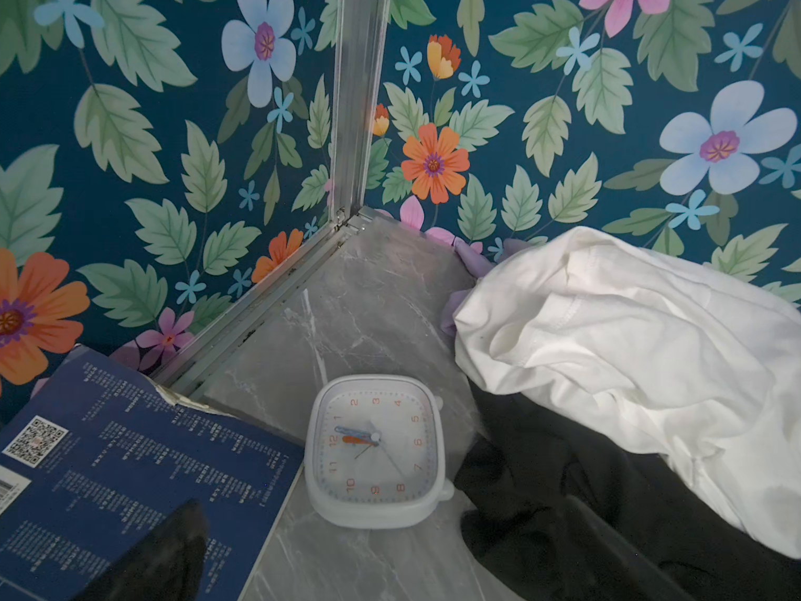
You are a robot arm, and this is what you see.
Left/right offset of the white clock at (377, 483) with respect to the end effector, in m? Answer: 0.003 to the left
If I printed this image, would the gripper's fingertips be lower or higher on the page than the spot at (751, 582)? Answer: higher
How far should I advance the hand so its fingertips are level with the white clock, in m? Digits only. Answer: 0.094
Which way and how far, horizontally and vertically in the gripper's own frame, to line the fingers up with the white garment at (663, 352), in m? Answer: 0.190 to the right, 0.036 down
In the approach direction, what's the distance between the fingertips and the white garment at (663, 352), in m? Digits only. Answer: 0.136
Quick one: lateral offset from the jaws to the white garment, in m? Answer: 0.190 to the right
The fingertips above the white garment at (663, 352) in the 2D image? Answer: no
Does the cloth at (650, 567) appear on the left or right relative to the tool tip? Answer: right
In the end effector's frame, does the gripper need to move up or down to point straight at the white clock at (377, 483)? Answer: down
